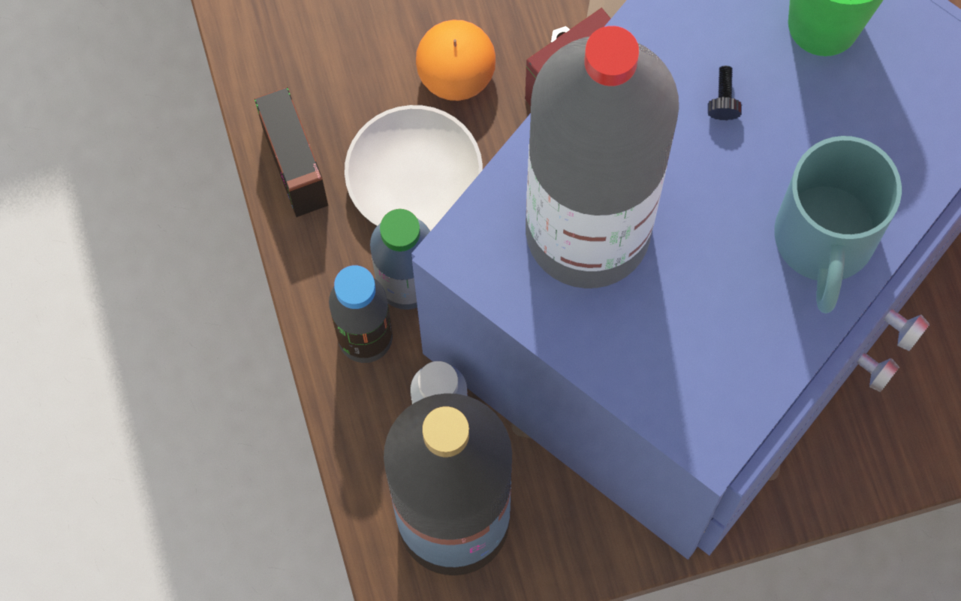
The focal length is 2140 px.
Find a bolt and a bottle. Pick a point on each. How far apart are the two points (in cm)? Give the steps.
Bolt: at (724, 99), depth ~ 149.8 cm
Bottle: at (450, 482), depth ~ 142.4 cm
Gap in the image plane ~ 32.4 cm
Depth gap = 149.8 - 142.4 = 7.4 cm
Straight-line distance = sqrt(gap in the image plane**2 + depth gap**2) = sqrt(32.4**2 + 7.4**2) = 33.2 cm
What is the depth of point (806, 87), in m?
1.525
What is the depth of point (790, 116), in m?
1.519
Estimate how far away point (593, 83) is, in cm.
121.3
